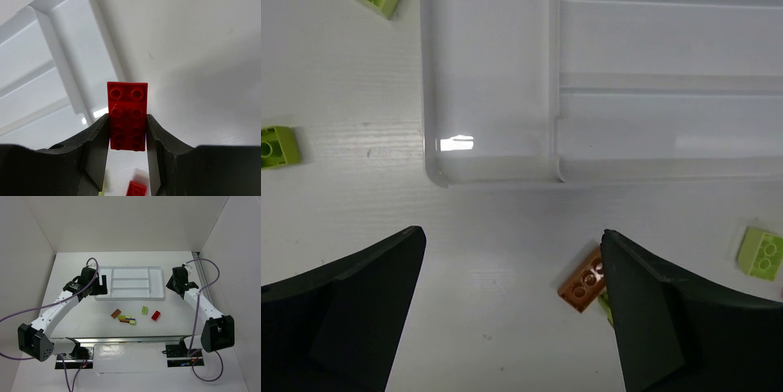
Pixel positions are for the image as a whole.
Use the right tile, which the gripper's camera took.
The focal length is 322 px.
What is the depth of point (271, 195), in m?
0.28
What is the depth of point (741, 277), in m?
0.34
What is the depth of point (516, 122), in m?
0.29
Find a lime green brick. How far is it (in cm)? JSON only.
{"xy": [276, 147], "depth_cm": 25.9}
